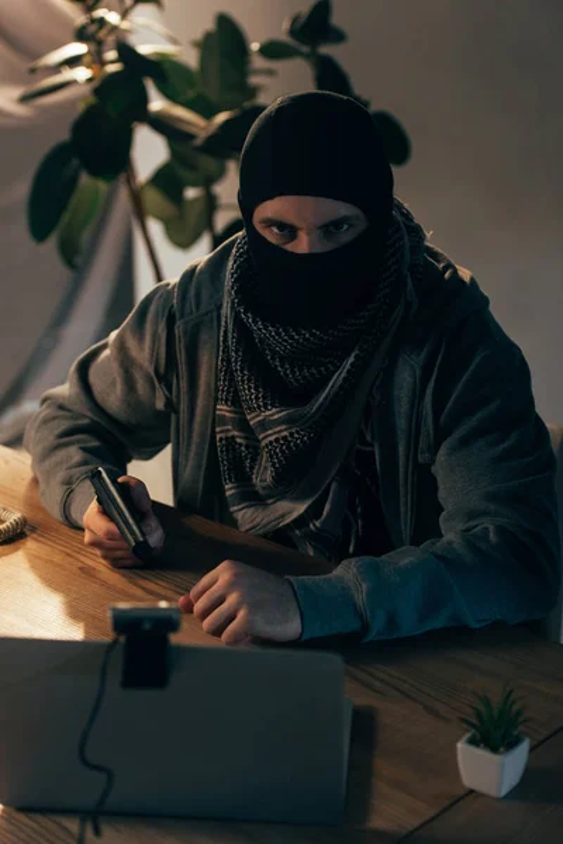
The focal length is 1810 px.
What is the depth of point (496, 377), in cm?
245.2
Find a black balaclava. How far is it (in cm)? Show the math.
Location: (325, 170)
Edge pixels: (317, 92), (317, 325)
Size in the image = 325 - 92 = 233 px
Real size ≈ 32.1 cm
Distance from the camera = focal length · real size / size in the image = 1810 · 32.1 / 233 = 249.4 cm
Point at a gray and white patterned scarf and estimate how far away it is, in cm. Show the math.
Location: (300, 388)
Edge pixels: (235, 518), (396, 200)
Size in the image = √((396 - 235)² + (518 - 200)²) = 356 px
Real size ≈ 51.2 cm
Distance from the camera = focal length · real size / size in the image = 1810 · 51.2 / 356 = 260.3 cm
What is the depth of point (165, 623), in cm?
175.9
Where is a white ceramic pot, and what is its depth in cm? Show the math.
Location: (491, 767)
Edge pixels: (458, 765), (524, 767)
Size in the image = √((524 - 458)² + (767 - 765)²) = 66 px
Real size ≈ 6.9 cm
Distance from the camera = focal length · real size / size in the image = 1810 · 6.9 / 66 = 189.2 cm
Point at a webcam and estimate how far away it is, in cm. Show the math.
Location: (145, 642)
Edge pixels: (144, 688), (145, 604)
Size in the image = √((145 - 144)² + (688 - 604)²) = 84 px
Real size ≈ 8.3 cm
Distance from the camera = focal length · real size / size in the image = 1810 · 8.3 / 84 = 178.8 cm
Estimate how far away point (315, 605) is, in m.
2.160
